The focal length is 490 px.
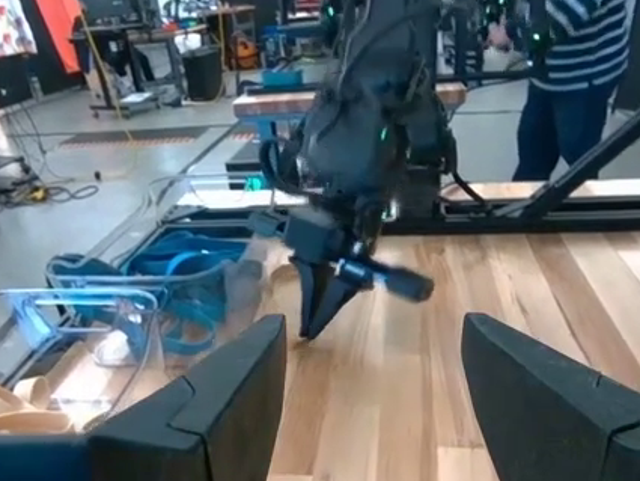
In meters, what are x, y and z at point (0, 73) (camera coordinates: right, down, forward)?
(-3.089, -1.619, 4.830)

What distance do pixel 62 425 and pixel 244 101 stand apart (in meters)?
1.51

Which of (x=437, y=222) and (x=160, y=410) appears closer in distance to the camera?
(x=160, y=410)

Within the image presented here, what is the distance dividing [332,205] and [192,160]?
3.92 meters

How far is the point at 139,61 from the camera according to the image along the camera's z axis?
554.7 centimetres

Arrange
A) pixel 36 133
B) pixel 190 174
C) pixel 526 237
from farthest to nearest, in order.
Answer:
pixel 36 133 → pixel 190 174 → pixel 526 237

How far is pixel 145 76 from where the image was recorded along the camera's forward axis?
5633 mm

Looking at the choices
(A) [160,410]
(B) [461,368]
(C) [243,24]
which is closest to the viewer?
(A) [160,410]

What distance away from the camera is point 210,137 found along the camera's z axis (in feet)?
15.40

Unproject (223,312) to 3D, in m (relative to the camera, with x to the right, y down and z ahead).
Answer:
(-0.096, 0.073, 0.492)

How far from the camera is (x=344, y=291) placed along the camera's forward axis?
0.44m

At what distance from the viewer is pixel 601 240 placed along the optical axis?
59.6cm

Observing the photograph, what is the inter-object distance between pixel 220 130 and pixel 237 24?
52.58 inches

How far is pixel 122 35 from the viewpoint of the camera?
17.456ft

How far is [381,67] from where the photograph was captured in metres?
0.37

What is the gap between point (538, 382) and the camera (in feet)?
0.24

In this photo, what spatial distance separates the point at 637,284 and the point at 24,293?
0.59m

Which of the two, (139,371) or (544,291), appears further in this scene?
(544,291)

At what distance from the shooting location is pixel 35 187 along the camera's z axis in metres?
3.75

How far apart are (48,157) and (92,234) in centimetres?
207.9

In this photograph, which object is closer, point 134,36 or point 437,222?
point 437,222

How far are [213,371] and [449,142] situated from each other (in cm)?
55.9

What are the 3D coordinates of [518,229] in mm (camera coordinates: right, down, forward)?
(262, -14, 634)
